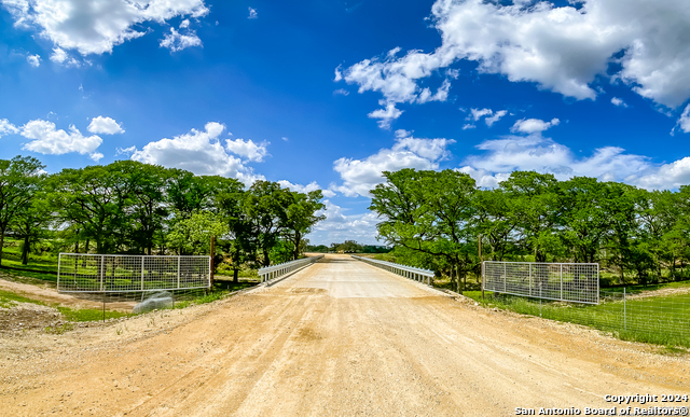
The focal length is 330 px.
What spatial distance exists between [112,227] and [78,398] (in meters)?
34.5

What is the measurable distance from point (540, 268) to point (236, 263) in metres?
34.3

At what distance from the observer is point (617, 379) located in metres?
5.36

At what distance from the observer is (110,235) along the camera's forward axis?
3353 centimetres

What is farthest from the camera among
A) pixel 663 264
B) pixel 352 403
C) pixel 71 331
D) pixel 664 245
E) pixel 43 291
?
pixel 663 264

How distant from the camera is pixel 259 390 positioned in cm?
485

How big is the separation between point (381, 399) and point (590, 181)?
38733mm

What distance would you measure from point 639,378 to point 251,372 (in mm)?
6377

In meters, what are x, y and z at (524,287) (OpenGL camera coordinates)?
(6.44, -2.82, -11.91)

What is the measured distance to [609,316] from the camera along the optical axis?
11391 mm

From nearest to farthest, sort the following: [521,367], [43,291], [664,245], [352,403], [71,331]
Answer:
[352,403] < [521,367] < [71,331] < [43,291] < [664,245]

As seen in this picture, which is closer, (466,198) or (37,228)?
(466,198)

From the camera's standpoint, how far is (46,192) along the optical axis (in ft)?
112

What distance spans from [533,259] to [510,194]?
22.2ft

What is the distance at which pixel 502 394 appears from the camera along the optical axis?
4.76 m

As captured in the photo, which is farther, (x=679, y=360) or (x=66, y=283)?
(x=66, y=283)

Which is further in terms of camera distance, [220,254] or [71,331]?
[220,254]

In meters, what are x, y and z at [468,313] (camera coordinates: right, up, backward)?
(4.10, -3.48, -11.04)

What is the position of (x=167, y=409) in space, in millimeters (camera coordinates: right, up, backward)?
(-2287, -2600, -4281)

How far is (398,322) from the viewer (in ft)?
30.7

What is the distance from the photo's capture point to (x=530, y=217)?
2942cm

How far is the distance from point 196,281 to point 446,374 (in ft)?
37.3

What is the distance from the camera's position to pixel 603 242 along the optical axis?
32906mm
